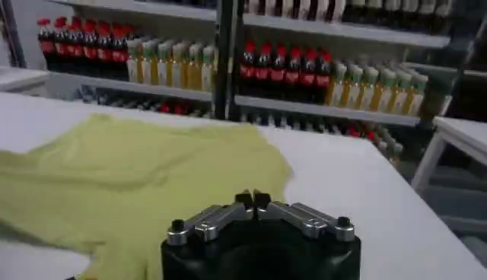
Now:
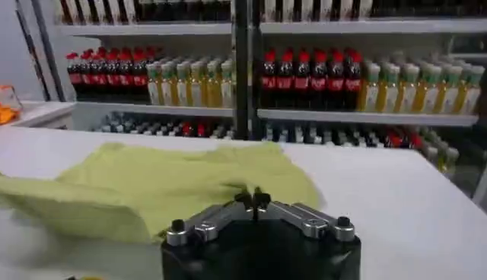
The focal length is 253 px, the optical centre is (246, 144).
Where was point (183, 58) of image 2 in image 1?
[164, 39]
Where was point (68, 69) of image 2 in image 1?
[40, 36]
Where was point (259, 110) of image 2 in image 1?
[236, 97]
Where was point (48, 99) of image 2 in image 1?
[14, 65]
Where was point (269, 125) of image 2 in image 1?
[245, 112]
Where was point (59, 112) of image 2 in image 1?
[32, 81]
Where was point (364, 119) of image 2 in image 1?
[329, 112]
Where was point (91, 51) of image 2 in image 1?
[65, 20]
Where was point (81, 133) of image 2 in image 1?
[64, 102]
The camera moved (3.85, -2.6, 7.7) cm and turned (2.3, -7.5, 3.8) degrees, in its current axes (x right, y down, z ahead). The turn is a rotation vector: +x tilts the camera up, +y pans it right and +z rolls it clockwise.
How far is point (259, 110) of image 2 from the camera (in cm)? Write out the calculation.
Match in image 1: (236, 97)
Lens distortion: small
Without the rotation = (236, 97) rotated by (-2.3, 7.5, -3.8) degrees = (266, 107)
Parallax in x = 266 - 259 = 7 px, too small to triangulate
Estimated depth ~ 111.0 cm
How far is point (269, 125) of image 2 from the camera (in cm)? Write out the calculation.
Match in image 1: (245, 112)
Lens distortion: small
Without the rotation = (245, 112) rotated by (-2.3, 7.5, -3.8) degrees = (276, 121)
Parallax in x = 276 - 269 = 7 px, too small to triangulate
Estimated depth ~ 132.0 cm
